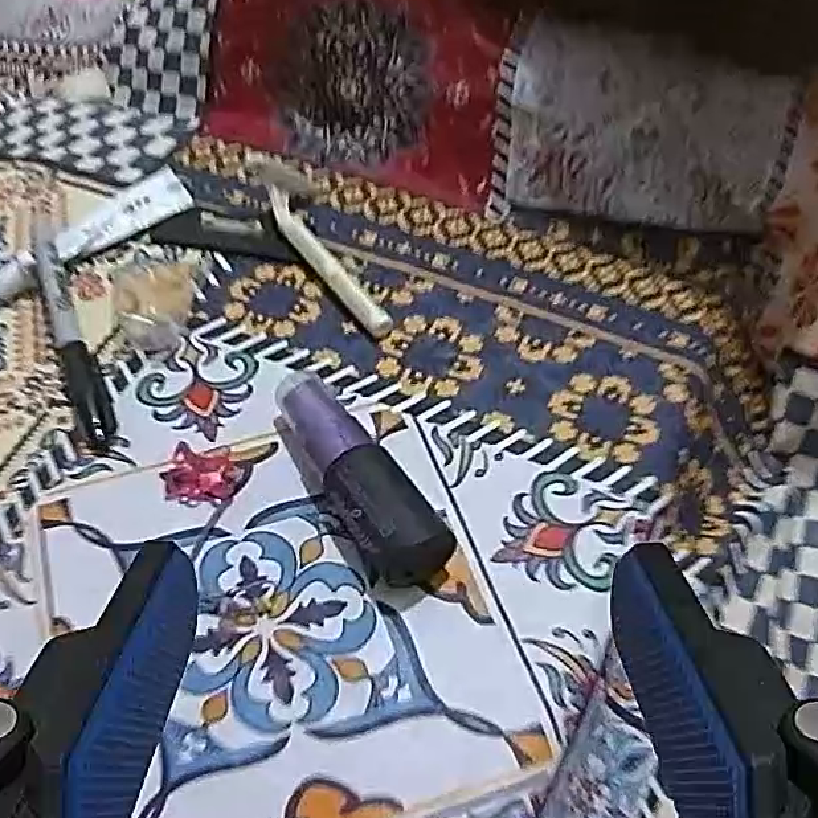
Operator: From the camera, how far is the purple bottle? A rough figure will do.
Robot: 25 cm
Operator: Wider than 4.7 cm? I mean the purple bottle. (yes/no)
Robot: No
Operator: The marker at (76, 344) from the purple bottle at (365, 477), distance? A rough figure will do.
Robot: 14 cm
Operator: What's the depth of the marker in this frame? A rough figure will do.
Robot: 31 cm
